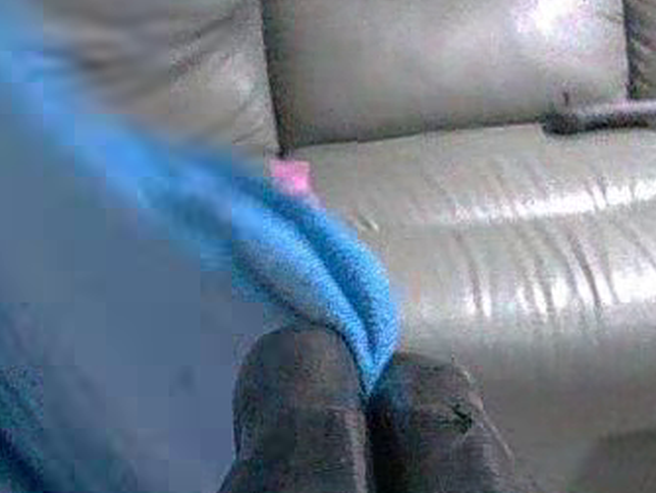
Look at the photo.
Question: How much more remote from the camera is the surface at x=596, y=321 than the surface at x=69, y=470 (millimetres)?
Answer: 589 mm

